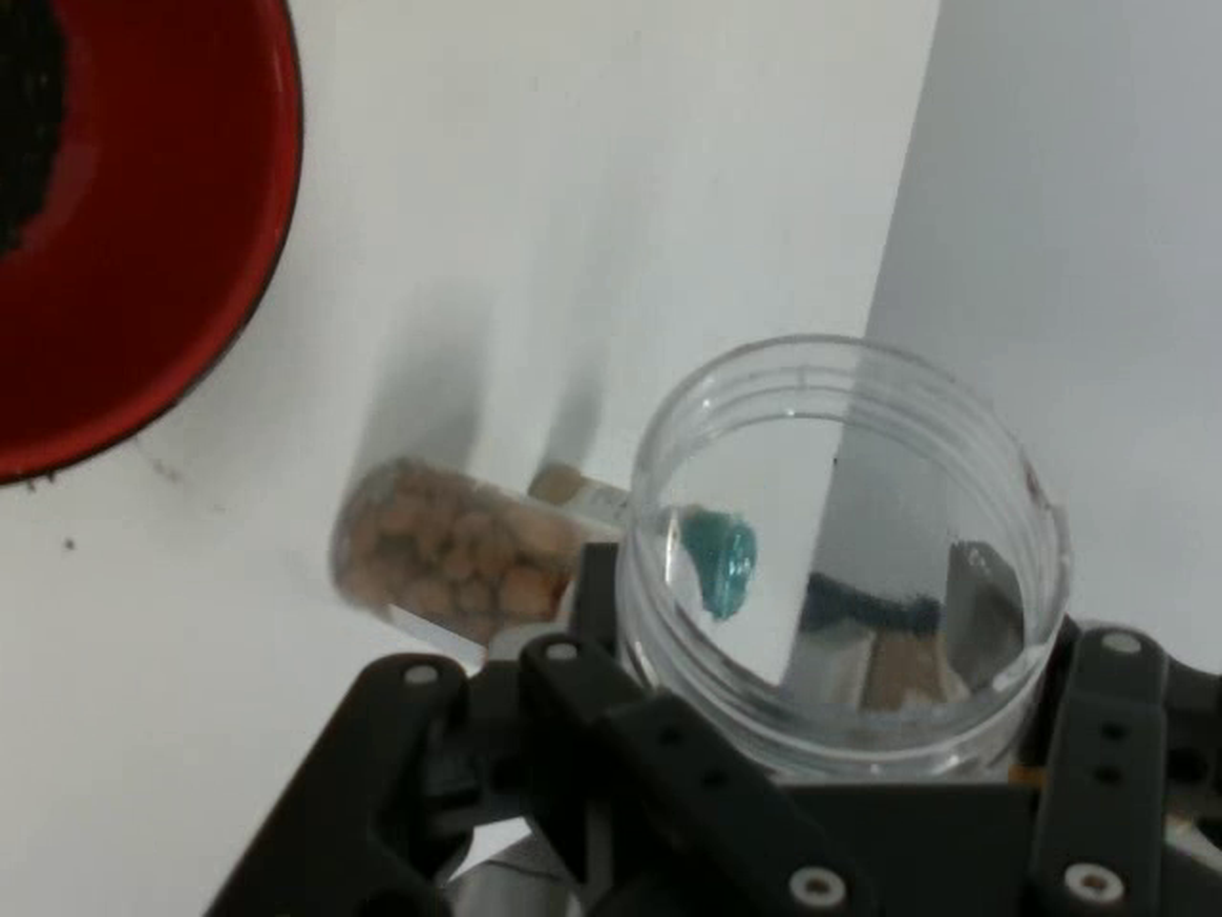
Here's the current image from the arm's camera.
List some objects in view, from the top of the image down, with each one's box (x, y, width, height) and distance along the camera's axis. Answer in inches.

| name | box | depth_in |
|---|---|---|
| red bowl | [0, 0, 302, 481] | 11.7 |
| jar of brown balls | [332, 458, 264, 197] | 16.0 |

